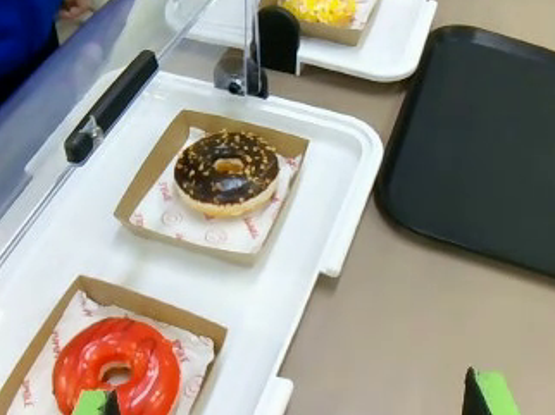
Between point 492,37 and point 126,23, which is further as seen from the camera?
point 492,37

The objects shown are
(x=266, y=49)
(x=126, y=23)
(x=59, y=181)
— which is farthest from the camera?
(x=266, y=49)

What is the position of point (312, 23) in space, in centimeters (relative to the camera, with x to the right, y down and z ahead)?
(4.2, -21.6, 70.6)

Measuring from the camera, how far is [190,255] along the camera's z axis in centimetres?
52.1

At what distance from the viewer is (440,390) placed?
1.475 ft

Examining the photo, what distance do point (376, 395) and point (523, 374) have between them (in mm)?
122

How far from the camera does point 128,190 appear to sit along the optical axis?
53.8cm

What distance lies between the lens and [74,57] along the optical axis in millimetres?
441

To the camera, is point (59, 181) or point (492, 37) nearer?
point (59, 181)

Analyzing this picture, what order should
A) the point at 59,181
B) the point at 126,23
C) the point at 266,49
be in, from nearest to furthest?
the point at 59,181 < the point at 126,23 < the point at 266,49

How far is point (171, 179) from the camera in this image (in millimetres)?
566

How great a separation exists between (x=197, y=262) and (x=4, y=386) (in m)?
0.188

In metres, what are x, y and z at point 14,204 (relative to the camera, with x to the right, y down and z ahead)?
(-0.151, -0.003, 0.335)

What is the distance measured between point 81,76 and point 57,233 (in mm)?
177

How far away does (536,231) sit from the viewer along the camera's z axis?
0.548 metres

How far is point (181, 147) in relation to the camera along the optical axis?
590 mm

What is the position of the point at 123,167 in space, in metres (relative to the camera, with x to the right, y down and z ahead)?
(-0.149, -0.039, 0.587)

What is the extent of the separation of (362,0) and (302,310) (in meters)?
0.466

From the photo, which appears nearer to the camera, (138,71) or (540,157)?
(138,71)

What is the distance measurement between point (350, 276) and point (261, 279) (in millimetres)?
76

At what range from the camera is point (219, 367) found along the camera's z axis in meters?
0.452

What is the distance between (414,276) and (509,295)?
0.085 metres

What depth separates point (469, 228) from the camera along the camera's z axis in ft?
1.800
